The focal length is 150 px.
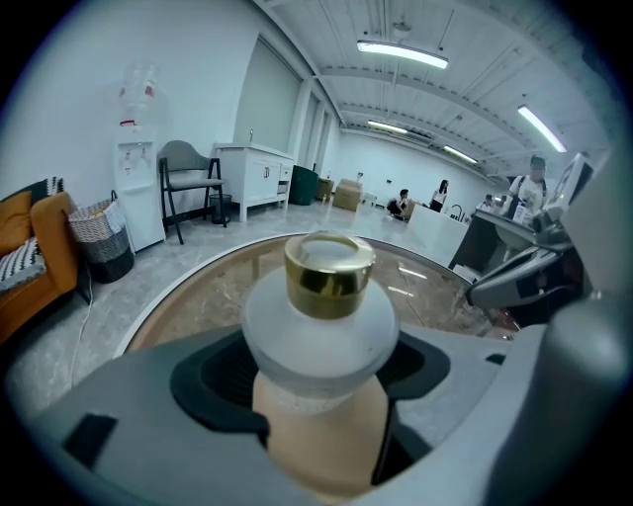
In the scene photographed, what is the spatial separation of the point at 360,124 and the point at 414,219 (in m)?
4.144

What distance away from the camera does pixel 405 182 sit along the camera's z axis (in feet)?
15.317

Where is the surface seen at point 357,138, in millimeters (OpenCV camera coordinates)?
(1507, -4025, 4598)

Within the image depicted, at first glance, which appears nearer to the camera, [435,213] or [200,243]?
[200,243]

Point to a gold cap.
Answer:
(328, 275)

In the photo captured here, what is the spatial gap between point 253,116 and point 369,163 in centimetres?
444.2

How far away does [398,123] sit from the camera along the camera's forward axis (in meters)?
3.228

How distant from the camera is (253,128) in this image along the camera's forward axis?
1733 mm

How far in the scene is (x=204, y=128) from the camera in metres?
0.998

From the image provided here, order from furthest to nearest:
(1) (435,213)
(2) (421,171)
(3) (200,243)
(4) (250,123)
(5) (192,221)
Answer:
(2) (421,171)
(1) (435,213)
(4) (250,123)
(5) (192,221)
(3) (200,243)

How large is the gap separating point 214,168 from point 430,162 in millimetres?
6268

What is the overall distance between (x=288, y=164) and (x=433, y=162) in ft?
17.679

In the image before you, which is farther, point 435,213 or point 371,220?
point 371,220

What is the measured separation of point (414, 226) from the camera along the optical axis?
274.1 cm

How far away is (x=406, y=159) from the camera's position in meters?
4.340

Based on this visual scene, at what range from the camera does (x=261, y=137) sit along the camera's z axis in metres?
1.961

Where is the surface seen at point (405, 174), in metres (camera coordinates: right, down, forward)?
(3.193, -2.693, 4.568)

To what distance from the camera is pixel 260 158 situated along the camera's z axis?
1.358 metres
